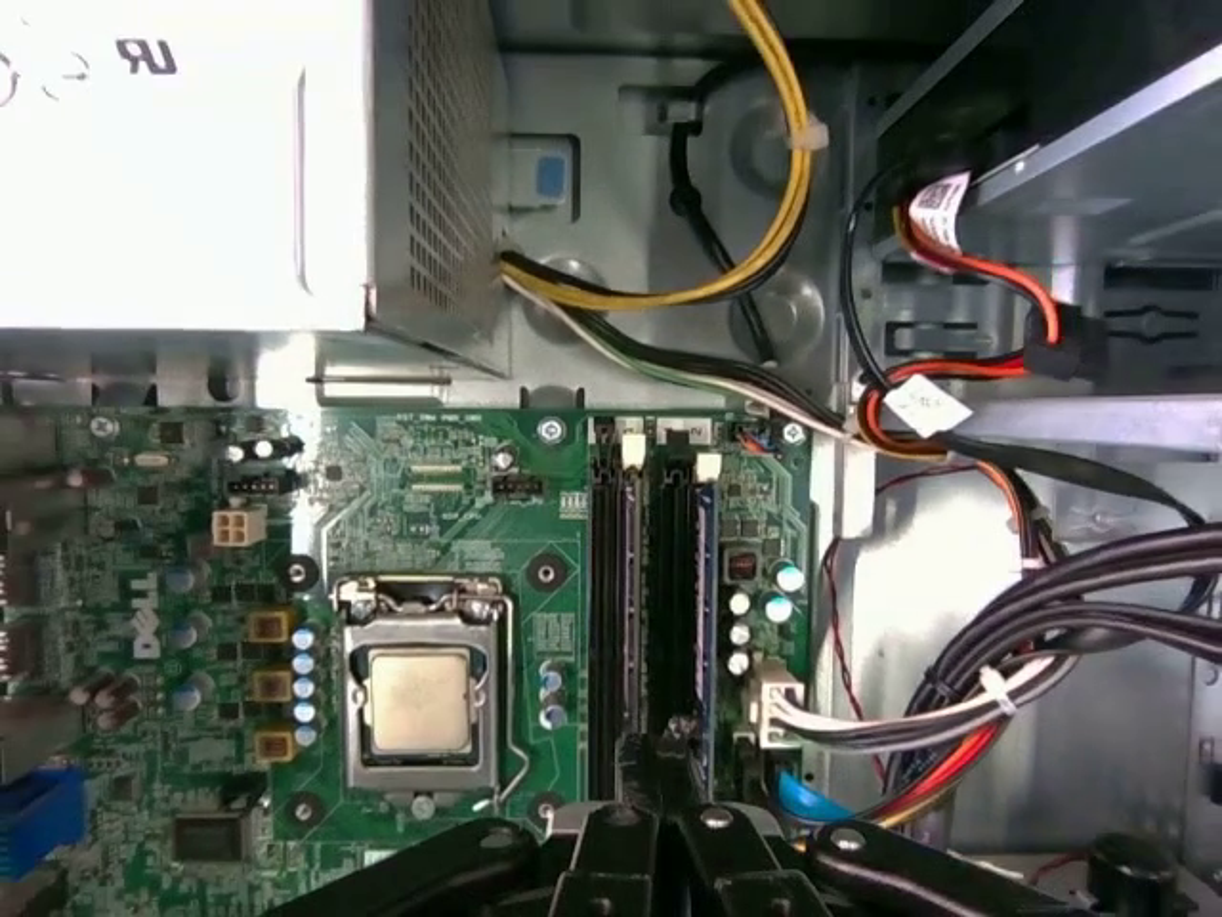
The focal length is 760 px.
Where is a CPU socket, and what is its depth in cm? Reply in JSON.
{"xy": [422, 635], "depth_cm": 22.5}
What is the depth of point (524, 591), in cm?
23.2
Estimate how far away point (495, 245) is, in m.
0.198
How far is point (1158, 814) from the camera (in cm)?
26.4
